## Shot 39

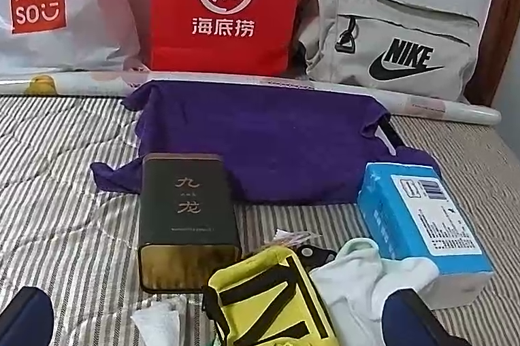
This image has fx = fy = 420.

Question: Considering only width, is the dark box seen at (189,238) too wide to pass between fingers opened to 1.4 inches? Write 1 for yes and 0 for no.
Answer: 1

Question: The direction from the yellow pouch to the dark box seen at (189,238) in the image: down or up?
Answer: up

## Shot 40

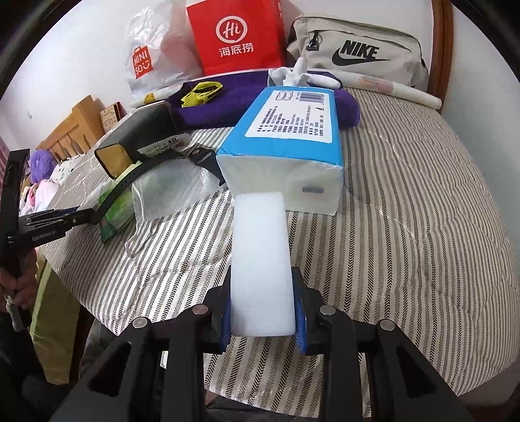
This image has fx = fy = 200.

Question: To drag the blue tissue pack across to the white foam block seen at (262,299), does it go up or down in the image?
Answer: down

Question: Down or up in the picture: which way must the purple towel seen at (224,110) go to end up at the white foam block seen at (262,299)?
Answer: down

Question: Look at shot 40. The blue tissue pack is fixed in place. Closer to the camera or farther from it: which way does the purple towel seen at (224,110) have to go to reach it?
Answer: closer

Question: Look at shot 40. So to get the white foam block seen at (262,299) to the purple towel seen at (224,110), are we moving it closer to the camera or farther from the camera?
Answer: farther

